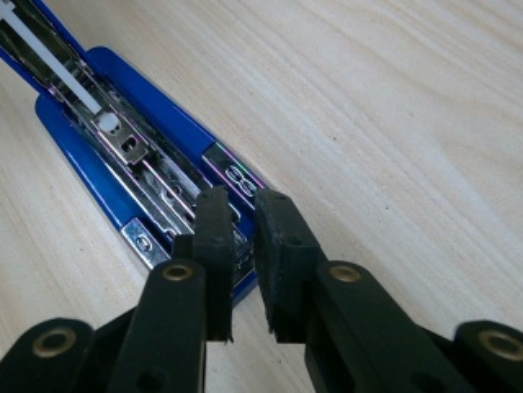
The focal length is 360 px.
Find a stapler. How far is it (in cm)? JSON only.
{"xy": [146, 159], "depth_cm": 14.3}
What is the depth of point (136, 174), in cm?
14.4
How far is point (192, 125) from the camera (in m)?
0.15
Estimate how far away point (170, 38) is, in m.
0.18
